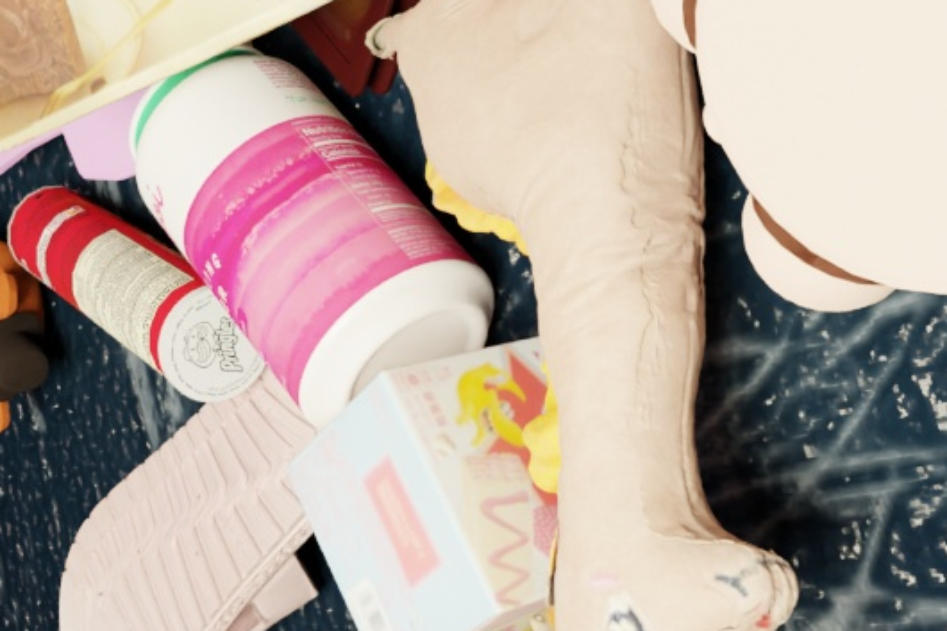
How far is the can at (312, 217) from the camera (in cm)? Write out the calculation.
Edges: (186, 69), (409, 363)
Physical size parallel to the image plane ≈ 15.0 cm
Size in the image = √((409 - 186)² + (363 - 69)²) = 369 px
Focal length ≈ 1640 px
Depth = focal length · physical size / size in the image = 1640 · 15.0 / 369 = 66.7 cm
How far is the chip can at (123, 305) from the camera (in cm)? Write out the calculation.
Edges: (23, 200), (254, 382)
Physical size parallel to the image plane ≈ 14.3 cm
Size in the image = √((254 - 23)² + (382 - 200)²) = 294 px
Depth = focal length · physical size / size in the image = 1640 · 14.3 / 294 = 79.8 cm
